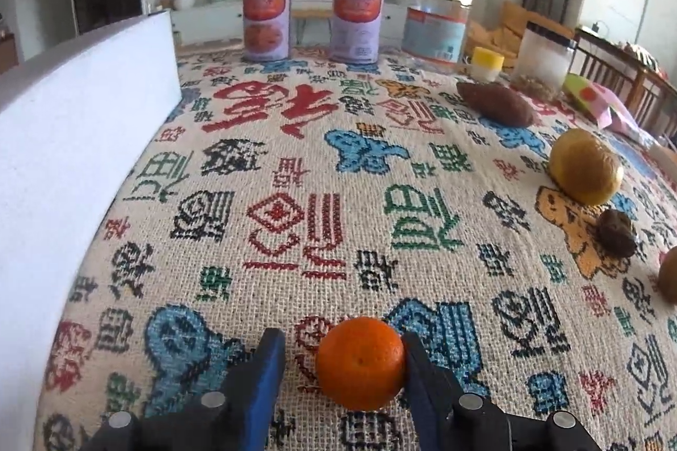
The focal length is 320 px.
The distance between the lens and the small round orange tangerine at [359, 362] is 9.8 cm.
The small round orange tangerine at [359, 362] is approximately 2.9 cm in width.
